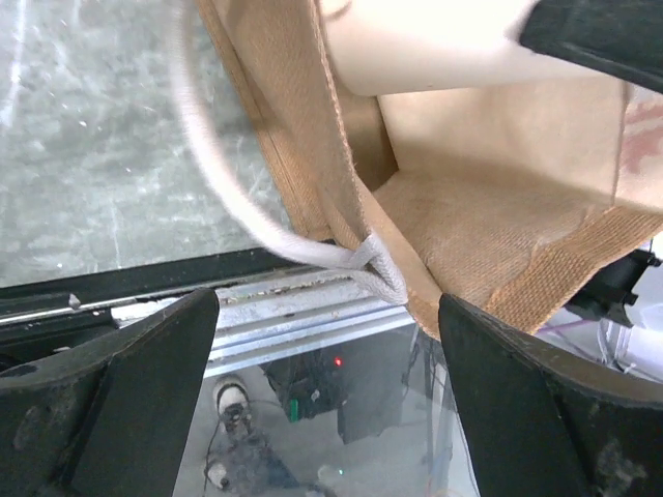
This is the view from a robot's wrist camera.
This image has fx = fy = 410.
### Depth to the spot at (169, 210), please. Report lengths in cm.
34.7 centimetres.

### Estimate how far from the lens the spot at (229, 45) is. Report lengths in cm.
32.5 centimetres.

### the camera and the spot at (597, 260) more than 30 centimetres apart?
No.

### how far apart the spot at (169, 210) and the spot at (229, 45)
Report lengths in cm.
14.5 centimetres.

